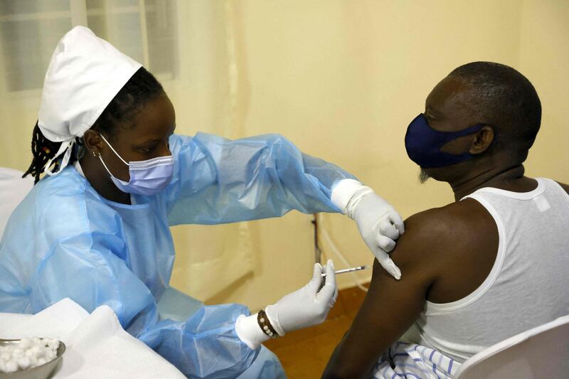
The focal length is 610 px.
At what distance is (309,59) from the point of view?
2416 millimetres

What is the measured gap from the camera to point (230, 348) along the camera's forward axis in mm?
1262

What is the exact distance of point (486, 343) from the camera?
119cm

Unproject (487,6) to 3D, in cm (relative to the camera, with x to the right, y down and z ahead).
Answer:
(92, -83, 276)

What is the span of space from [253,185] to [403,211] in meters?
1.31

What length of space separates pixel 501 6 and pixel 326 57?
95 cm

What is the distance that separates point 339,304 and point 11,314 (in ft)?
5.96

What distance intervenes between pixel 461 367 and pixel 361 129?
5.60 ft

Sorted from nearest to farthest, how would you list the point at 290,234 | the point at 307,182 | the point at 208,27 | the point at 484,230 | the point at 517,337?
the point at 517,337 < the point at 484,230 < the point at 307,182 < the point at 208,27 < the point at 290,234

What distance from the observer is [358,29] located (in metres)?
2.49

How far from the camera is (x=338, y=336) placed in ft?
8.57

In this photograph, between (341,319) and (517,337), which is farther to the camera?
(341,319)

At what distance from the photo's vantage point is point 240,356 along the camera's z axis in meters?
1.27

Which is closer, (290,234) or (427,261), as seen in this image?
(427,261)

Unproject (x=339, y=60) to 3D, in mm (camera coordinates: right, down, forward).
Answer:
(225, -526, 2480)

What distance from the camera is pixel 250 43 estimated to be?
2.29m

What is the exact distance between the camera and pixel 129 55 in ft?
6.61

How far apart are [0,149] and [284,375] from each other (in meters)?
1.14

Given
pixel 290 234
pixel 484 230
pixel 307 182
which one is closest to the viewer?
pixel 484 230

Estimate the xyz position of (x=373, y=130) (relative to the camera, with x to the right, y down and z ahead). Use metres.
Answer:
(0.39, -0.26, 2.65)

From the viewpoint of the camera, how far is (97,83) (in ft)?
4.47

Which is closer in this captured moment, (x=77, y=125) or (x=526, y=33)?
(x=77, y=125)

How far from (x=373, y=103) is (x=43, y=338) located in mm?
1887
